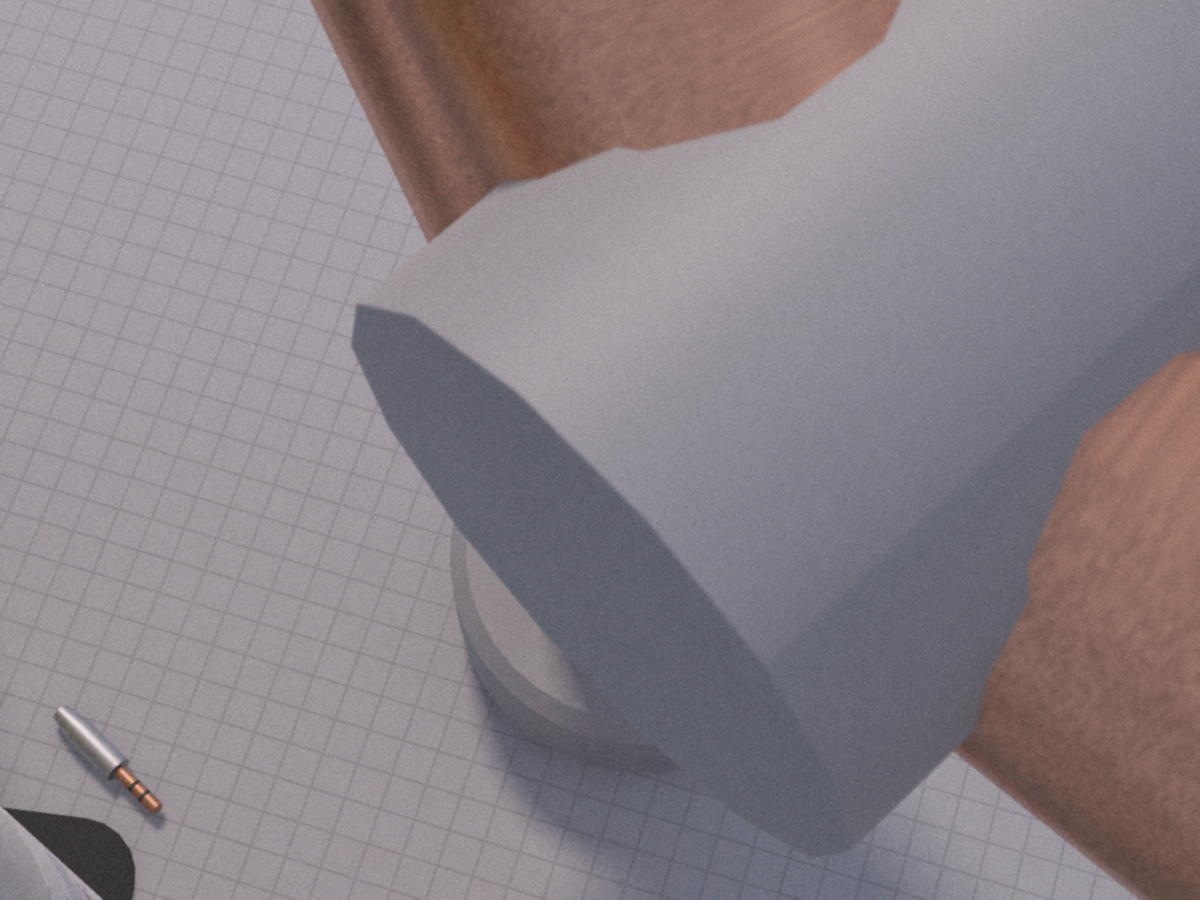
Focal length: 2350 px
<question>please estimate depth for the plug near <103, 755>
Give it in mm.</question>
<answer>Approx. 555 mm.</answer>
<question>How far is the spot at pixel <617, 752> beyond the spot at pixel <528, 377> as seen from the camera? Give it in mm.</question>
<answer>Approx. 342 mm.</answer>
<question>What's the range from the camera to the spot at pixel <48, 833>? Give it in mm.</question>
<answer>Approx. 553 mm.</answer>
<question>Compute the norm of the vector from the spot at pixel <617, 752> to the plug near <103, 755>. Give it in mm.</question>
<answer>Approx. 122 mm.</answer>
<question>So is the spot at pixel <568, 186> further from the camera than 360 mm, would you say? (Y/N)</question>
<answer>N.</answer>
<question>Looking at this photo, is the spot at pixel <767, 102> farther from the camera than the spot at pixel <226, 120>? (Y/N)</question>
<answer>N.</answer>
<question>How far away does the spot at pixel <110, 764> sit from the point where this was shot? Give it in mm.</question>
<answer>Approx. 554 mm.</answer>
